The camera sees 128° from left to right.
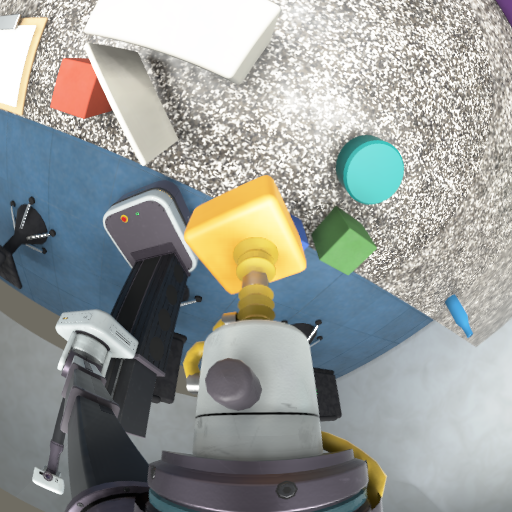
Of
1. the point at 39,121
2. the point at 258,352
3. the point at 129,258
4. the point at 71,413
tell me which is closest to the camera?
the point at 258,352

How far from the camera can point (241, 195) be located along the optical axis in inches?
4.64

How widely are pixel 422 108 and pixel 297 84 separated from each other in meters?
0.261

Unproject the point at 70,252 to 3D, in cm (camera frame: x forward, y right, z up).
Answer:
(159.0, -166.6, 3.1)

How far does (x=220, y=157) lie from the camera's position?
1.287ft

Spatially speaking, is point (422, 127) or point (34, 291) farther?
point (34, 291)

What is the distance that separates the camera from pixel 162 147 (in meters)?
0.288

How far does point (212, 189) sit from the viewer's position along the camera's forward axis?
43.5cm

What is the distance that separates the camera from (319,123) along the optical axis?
349mm

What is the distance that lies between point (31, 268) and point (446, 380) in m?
5.136

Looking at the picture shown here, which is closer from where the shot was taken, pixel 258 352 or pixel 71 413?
pixel 258 352

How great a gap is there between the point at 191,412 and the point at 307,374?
523.0cm

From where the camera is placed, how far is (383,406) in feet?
8.042

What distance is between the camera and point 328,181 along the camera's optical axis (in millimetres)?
423

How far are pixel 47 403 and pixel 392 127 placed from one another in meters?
5.413

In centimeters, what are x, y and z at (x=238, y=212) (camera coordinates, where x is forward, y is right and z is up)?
(10.9, -0.8, 2.1)

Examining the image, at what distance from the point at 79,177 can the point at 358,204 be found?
164.5cm

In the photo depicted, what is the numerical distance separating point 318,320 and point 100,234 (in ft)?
6.919

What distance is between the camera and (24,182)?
43.65 inches

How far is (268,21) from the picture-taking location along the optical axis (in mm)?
136

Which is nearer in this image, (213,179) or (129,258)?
(213,179)

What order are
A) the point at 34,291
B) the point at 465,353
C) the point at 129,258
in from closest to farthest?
1. the point at 129,258
2. the point at 465,353
3. the point at 34,291

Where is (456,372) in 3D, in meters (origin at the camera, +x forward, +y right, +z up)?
(1.775, 2.448, -1.423)
